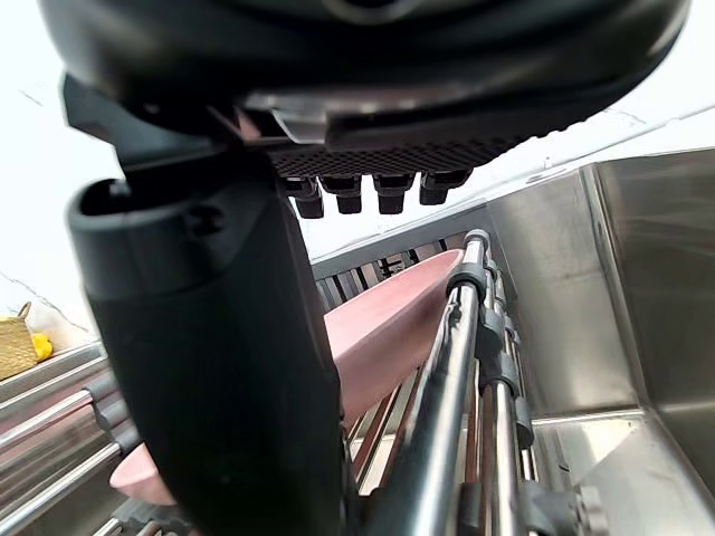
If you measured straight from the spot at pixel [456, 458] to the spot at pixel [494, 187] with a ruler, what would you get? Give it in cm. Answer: 36.9 centimeters
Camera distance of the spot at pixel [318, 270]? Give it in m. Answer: 0.386 meters
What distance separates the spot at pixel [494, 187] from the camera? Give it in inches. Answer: 14.8 inches
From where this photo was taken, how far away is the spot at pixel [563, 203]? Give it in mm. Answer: 286 millimeters
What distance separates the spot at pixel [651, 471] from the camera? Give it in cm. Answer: 23.9 centimeters
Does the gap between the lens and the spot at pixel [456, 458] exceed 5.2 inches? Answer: No
